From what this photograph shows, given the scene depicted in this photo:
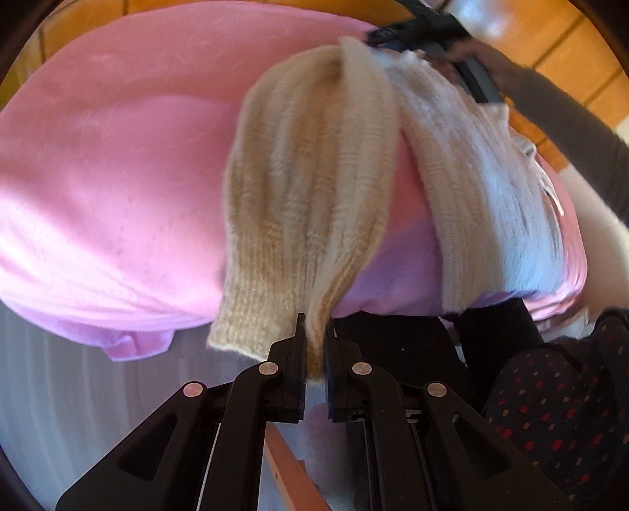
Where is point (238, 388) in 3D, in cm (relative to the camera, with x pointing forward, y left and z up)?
(6.2, 2.3, -3.7)

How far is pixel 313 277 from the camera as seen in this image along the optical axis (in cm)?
11.2

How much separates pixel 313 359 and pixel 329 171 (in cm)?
8.7

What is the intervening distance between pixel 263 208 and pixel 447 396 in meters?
0.106

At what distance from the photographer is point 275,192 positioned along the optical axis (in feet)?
0.366

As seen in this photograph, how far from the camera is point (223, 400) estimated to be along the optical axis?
0.063 m

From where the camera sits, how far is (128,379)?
47.5cm

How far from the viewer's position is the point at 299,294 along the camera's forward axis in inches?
4.41

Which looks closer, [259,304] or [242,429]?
[242,429]

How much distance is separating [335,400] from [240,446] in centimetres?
3.3

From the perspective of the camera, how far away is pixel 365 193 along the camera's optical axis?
0.355 feet

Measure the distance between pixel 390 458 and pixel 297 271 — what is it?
87 millimetres

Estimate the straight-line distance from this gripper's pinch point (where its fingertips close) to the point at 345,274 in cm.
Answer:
4.1

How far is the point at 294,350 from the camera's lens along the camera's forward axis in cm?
8.5

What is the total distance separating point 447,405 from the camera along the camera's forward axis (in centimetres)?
5.2

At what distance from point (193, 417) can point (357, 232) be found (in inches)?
3.75

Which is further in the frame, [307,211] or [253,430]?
[307,211]

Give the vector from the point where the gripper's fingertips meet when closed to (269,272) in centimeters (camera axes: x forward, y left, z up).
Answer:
(-1.8, 2.1, 3.0)

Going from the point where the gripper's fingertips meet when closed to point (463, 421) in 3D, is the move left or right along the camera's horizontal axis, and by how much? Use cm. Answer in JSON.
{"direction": "right", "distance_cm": 4.1}

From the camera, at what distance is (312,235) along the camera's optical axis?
0.113m

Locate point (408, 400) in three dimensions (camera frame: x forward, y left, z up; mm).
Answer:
(62, -29, -43)

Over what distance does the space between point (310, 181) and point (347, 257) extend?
0.136 ft

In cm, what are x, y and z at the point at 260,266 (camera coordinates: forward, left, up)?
(11.1, 2.6, -0.2)

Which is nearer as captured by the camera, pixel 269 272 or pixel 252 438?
pixel 252 438
